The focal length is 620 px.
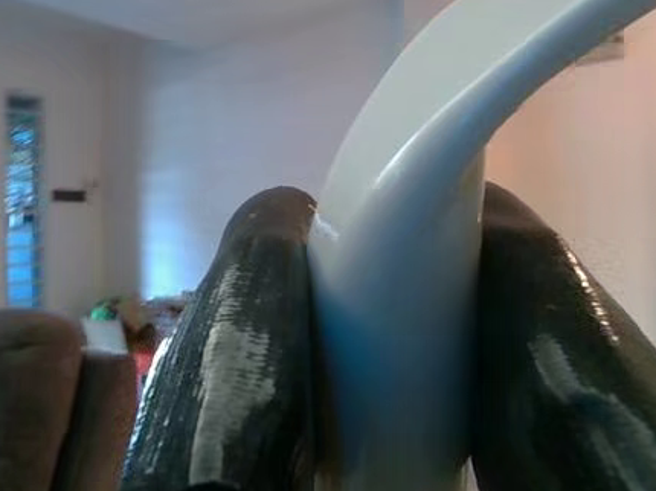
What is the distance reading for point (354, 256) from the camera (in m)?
0.07

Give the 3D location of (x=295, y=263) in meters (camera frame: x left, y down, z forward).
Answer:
(0.004, 0.002, 0.072)

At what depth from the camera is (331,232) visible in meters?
0.07

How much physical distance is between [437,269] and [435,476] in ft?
0.09

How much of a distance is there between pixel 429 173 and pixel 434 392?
2.5cm

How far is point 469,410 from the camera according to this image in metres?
0.07

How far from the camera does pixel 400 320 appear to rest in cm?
6.6

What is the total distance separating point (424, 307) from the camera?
66 mm

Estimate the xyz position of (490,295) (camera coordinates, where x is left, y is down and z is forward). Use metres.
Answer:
(-0.017, 0.005, 0.069)

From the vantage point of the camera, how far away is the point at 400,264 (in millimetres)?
64

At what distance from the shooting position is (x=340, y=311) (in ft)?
0.22

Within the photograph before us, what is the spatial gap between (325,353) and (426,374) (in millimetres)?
11

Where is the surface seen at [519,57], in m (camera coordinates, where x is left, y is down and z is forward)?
(-0.018, -0.018, 0.059)

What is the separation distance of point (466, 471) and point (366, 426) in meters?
0.02

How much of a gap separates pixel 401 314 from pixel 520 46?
2.9 centimetres

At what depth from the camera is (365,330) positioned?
6.7 centimetres

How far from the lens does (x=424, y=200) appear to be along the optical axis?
6.2cm
